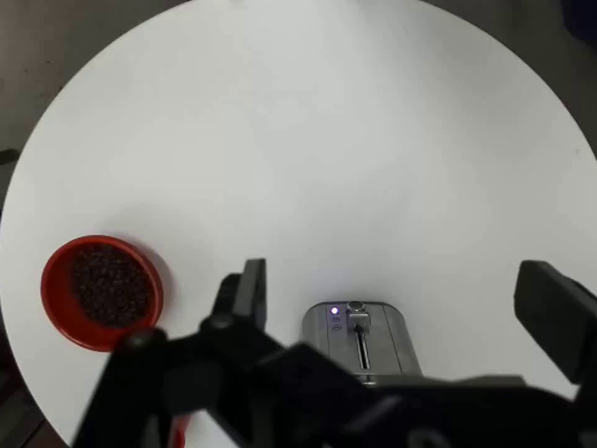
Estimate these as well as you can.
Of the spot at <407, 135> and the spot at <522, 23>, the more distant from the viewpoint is the spot at <522, 23>.
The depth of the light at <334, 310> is 63.3 cm.
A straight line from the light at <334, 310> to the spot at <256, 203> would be 18.4 cm long.
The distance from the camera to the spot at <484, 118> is 58.3 cm.
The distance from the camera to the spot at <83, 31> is 124.4 cm.
